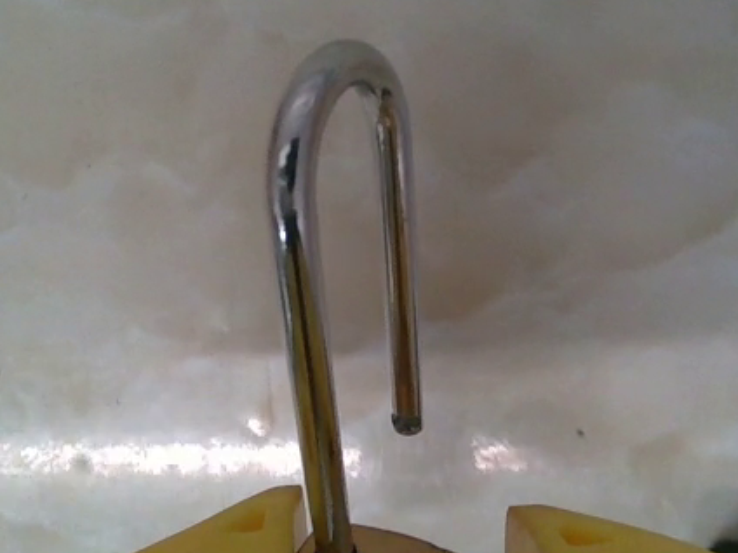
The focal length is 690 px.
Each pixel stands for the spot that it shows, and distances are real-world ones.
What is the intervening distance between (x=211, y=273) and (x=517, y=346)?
0.05m

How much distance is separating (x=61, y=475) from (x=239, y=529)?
60mm

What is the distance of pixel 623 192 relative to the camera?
0.362ft

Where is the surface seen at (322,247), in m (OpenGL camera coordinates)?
(-0.007, 0.005, -0.113)

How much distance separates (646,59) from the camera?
0.10 m

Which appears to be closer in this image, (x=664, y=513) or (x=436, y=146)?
(x=436, y=146)

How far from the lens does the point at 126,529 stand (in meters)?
0.13

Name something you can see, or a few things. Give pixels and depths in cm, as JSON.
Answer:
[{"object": "shackle", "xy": [298, 287], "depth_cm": 7.0}]

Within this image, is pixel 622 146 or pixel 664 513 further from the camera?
pixel 664 513

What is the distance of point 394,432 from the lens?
0.404ft

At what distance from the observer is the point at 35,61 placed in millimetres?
104

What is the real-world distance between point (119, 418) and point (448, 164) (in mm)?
72

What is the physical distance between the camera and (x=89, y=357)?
4.65 inches

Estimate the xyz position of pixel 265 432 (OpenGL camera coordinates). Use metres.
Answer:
(-0.018, -0.028, -0.123)

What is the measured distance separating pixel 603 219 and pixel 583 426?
1.52 inches

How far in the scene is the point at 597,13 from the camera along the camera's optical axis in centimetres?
10.2

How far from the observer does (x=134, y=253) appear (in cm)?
11.3
